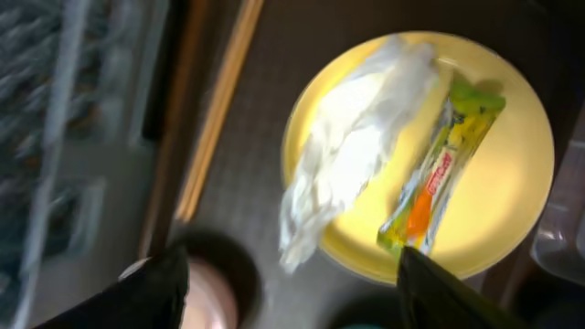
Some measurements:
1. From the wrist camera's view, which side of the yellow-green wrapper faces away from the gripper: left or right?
Right.
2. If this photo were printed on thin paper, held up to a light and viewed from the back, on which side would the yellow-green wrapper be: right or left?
Left.
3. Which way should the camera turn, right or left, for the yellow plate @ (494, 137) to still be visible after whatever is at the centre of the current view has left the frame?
Right.
